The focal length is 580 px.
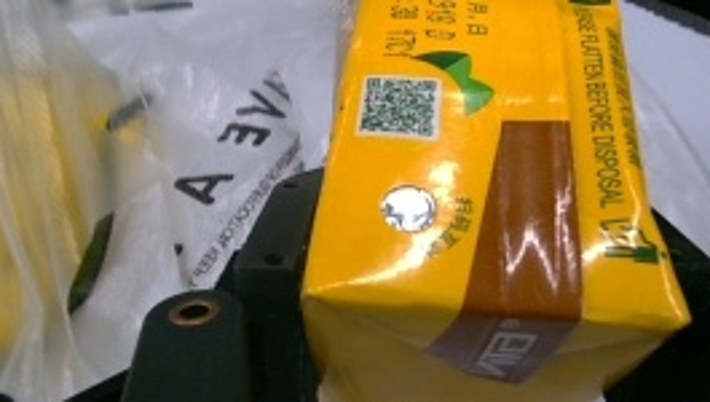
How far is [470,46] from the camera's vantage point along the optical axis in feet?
0.281

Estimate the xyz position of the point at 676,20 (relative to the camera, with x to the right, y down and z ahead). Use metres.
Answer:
(0.169, -0.095, 0.296)

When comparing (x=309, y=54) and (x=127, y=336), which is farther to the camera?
(x=309, y=54)

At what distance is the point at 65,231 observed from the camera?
143 millimetres

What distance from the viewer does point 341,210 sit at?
2.85 inches

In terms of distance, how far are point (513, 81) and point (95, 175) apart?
0.388 feet

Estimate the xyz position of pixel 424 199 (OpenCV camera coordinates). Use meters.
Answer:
(0.009, 0.000, 0.072)

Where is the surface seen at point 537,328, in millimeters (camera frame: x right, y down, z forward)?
(22, 15, 68)

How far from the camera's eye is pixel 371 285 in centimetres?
6.7

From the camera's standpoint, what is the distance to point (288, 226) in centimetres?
8.6

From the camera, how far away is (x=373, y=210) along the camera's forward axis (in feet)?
0.236

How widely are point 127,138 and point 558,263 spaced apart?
15.2 cm

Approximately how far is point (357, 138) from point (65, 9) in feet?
0.508

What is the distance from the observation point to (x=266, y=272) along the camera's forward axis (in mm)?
76

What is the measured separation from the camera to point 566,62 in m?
0.085

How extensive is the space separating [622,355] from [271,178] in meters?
0.129

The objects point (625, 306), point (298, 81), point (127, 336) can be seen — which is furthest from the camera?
point (298, 81)

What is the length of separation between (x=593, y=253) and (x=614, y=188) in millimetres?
10

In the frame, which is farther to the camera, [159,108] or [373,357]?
[159,108]

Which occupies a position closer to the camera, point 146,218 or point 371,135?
point 371,135

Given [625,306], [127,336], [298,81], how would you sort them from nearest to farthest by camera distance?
[625,306] < [127,336] < [298,81]

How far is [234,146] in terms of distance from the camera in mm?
187
